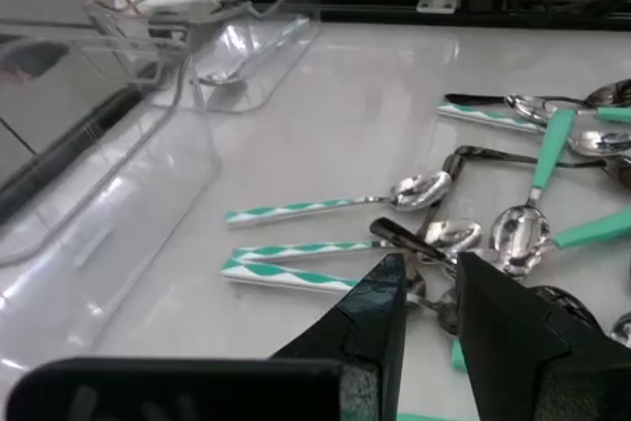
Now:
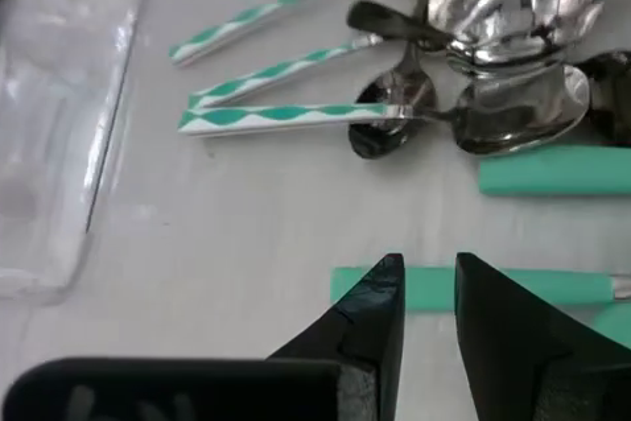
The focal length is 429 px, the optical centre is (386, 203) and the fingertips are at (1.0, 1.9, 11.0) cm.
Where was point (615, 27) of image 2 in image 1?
[547, 275]
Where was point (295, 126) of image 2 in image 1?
[320, 289]
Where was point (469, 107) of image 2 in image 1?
[451, 302]
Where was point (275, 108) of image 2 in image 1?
[307, 273]
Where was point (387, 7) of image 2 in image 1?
[400, 226]
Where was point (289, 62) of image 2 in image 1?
[322, 245]
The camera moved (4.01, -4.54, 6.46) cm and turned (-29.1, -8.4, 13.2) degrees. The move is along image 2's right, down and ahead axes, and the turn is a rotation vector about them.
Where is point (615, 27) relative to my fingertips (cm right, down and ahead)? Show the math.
Match in image 1: (547, 275)
Lens distortion: small, but the parallax is too slight for a reliable depth
Depth: about 18.6 cm
Right of the camera: about 10.1 cm
Down from the camera: about -7.7 cm
Offset = (right, down, depth) - fingertips = (10.1, -7.7, 18.6) - (1.0, 1.9, 11.0) = (9.1, -9.6, 7.6) cm
Between the fingers? no
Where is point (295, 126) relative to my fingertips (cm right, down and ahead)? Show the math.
Match in image 1: (320, 289)
Lens distortion: small
Corrected for the turn = (320, 289) rotated by (29.1, 8.4, -13.2) degrees = (379, 73)
Disparity in x = 379 - 295 = 84 px
Pixels from centre = 379 - 386 = -7 px
Depth = (focal length * move right - pixels from centre * move ahead) / disparity = (429 * 4.01 - (-7) * 6.46) / 84 = (1720.29 - (-45.22)) / 84 = 1765.51 / 84 = 21.0 cm
Right of the camera = (x - centre x) * depth / focal length = (295 - 386) * 21.0 / 429 = -4.5 cm
Down from the camera = (y - centre y) * depth / focal length = (126 - 203) * 21.0 / 429 = -3.8 cm
Offset = (right, down, depth) - fingertips = (-4.5, -3.8, 21.0) - (1.0, 1.9, 11.0) = (-5.5, -5.7, 10.0) cm
Between the fingers? no
